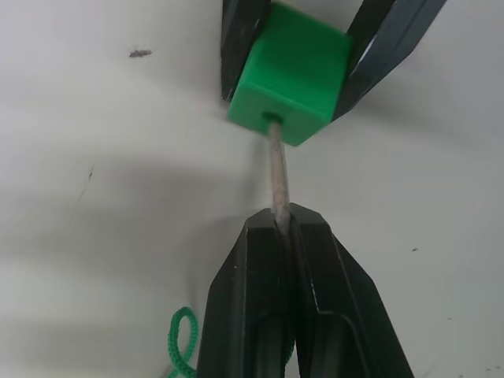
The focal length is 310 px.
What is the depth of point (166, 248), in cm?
10.2
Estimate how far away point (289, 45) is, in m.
0.090
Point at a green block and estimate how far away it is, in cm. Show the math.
Position in the image: (293, 75)
Endpoints: (277, 119), (316, 20)
Size in the image = sqrt((316 - 277)^2 + (119 - 20)^2) = 106 px
Actual size ≈ 3.1 cm
Distance from the camera = focal length * actual size / size in the image = 310 * 3.1 / 106 = 9.1 cm
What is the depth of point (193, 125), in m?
0.110
